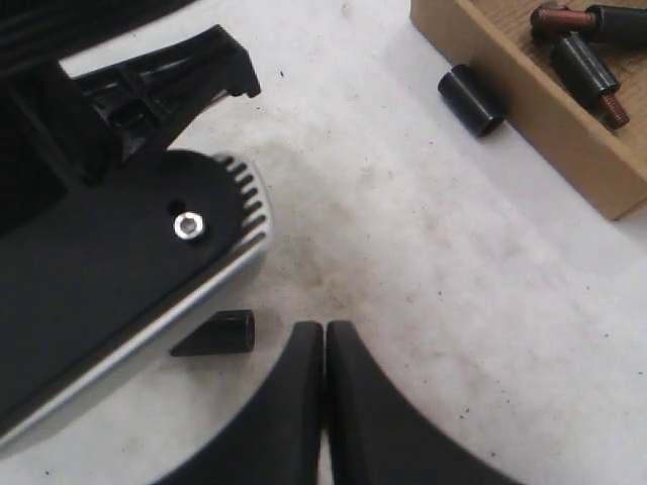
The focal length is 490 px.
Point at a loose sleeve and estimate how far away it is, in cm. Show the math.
Position in the image: (472, 99)
Edges: (447, 72), (494, 129)
Size in pixels = √((494 - 447)² + (129 - 72)²) = 74 px
Physical size ≈ 3.7 cm
Depth = focal length · physical size / size in pixels = 490 · 3.7 / 74 = 24.5 cm
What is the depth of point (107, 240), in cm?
8.9
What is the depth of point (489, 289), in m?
0.223
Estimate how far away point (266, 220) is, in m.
0.099
